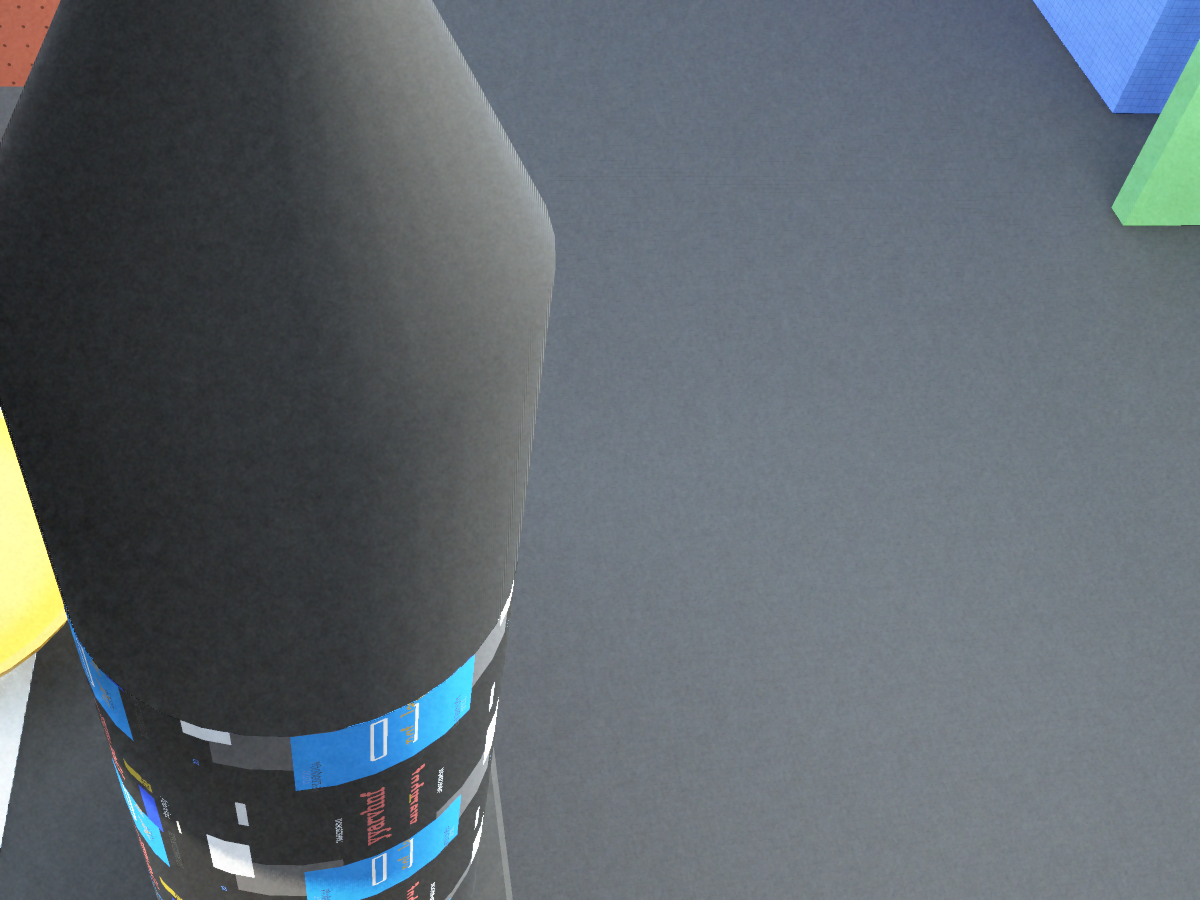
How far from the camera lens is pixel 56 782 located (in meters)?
0.379

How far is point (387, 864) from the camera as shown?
11.11 inches

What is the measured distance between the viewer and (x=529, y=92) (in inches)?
71.73

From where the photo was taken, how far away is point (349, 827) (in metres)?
0.261

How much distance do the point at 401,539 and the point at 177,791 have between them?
0.092 m

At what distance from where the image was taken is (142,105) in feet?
0.513

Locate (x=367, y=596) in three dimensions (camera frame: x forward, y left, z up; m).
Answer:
(0.204, 0.036, -0.023)

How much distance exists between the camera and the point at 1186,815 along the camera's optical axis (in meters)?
1.189

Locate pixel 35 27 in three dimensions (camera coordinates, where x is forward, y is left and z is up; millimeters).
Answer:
(880, 382, 286)

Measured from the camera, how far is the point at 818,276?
1.634 m

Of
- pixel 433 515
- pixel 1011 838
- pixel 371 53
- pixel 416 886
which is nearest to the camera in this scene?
pixel 371 53

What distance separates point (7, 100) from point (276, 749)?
462mm

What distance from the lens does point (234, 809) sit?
0.821 ft

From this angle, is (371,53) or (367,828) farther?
(367,828)

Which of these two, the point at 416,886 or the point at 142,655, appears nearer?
the point at 142,655

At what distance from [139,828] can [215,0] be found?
0.205 meters

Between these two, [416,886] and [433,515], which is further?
[416,886]

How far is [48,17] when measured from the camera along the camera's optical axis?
0.876m

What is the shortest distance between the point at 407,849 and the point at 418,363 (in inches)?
5.74

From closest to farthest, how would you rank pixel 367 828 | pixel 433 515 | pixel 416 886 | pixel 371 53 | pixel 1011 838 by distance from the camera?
pixel 371 53 → pixel 433 515 → pixel 367 828 → pixel 416 886 → pixel 1011 838

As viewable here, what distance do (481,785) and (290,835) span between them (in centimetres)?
5.9

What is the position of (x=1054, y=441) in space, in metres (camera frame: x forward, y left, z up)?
(1.491, -0.522, 0.010)

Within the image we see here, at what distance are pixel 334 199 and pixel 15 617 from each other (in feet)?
0.977
